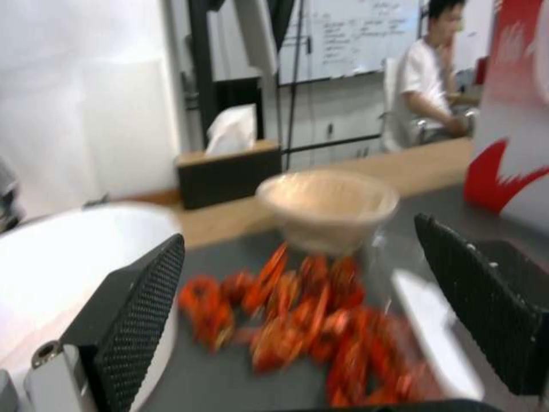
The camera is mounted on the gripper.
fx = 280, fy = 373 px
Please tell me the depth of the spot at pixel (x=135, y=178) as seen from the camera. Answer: 58.7 centimeters from the camera.
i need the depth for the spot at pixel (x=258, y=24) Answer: About 111.1 centimeters from the camera.
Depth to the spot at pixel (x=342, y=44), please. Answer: The spot at pixel (x=342, y=44) sits about 253.9 centimeters away.
